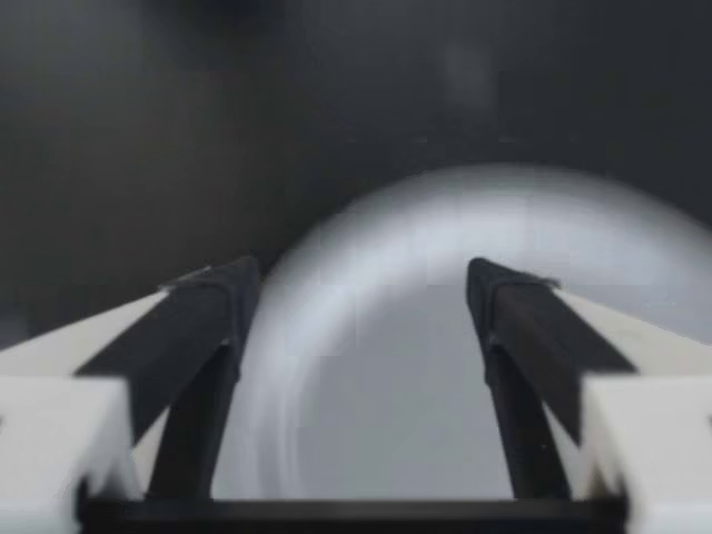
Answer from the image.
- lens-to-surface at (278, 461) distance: 30.0 centimeters
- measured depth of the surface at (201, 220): 34.8 centimeters
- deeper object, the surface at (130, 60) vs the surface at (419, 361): The surface at (130, 60)
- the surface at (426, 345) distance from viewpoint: 31.9 centimeters
